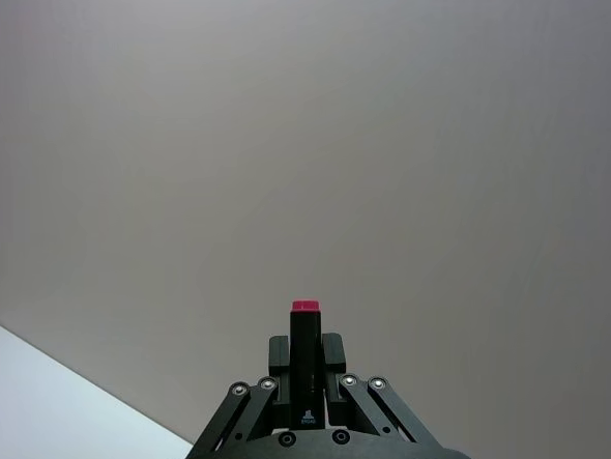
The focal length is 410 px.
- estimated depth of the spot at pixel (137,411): 56cm
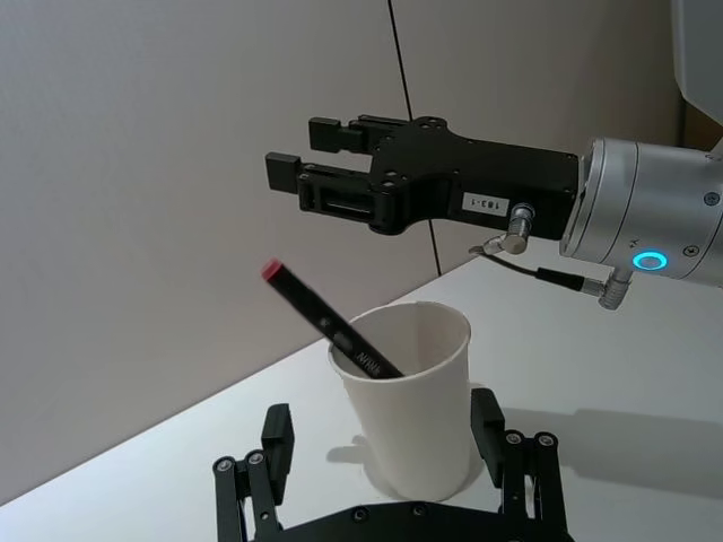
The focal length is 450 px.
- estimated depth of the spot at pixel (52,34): 33cm
